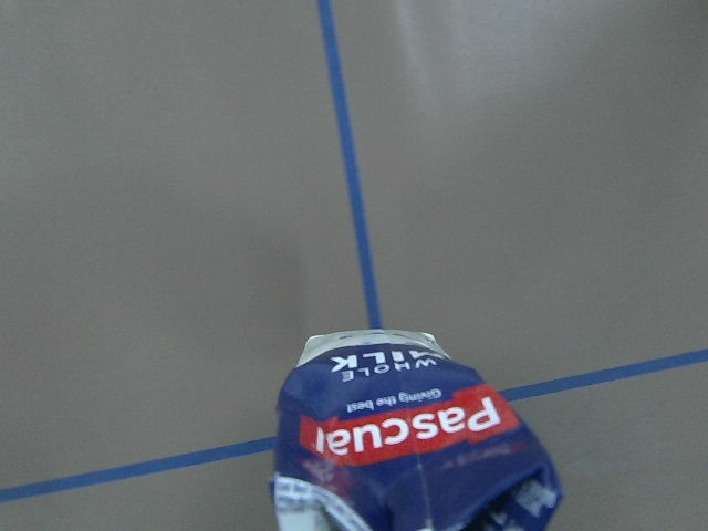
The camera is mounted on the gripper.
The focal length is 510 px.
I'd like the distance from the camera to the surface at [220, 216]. ~39.5 cm
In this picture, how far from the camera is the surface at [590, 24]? ~41.0 cm
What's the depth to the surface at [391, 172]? ~40.2 cm
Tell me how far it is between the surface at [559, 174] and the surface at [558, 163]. ~0.9 cm
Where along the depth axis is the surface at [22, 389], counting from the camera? ~39.0 cm
